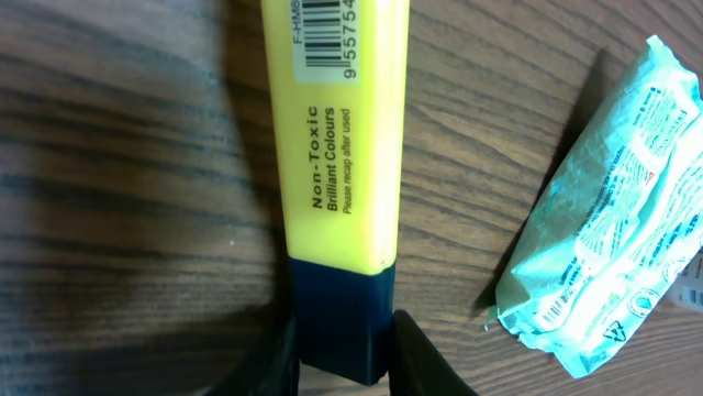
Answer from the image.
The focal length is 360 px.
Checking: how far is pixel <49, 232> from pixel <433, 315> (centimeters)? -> About 11.3 centimeters.
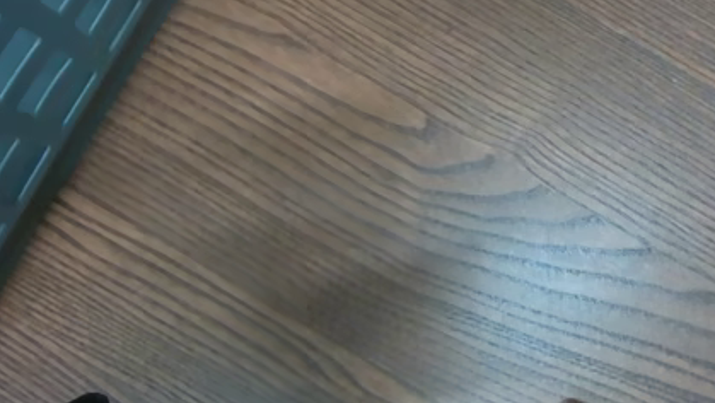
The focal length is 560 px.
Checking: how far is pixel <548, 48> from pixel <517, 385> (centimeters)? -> About 17.7 centimeters.
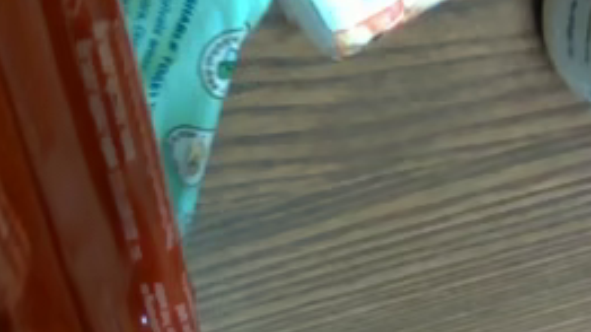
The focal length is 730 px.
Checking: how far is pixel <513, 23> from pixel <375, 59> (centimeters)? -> About 3.4 centimeters.
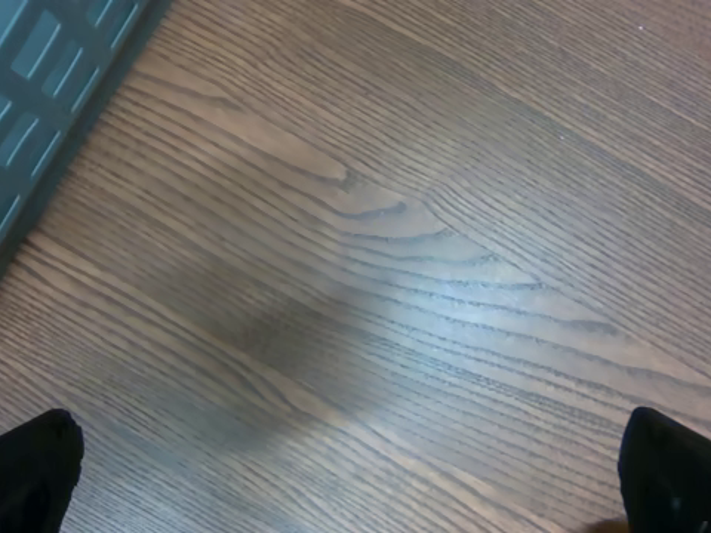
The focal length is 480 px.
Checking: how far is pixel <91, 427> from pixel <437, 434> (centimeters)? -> About 20.1 centimeters.
